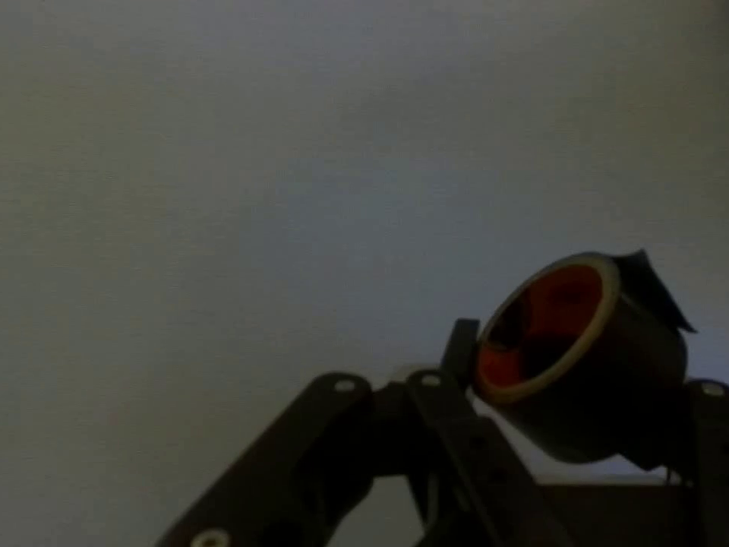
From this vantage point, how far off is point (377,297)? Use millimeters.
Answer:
246 mm
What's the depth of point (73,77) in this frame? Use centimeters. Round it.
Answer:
28 cm
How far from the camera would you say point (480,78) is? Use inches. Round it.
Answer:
10 in
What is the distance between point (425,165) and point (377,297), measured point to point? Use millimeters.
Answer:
63 mm
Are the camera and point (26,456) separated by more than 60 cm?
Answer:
Nope
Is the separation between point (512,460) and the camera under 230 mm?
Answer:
Yep
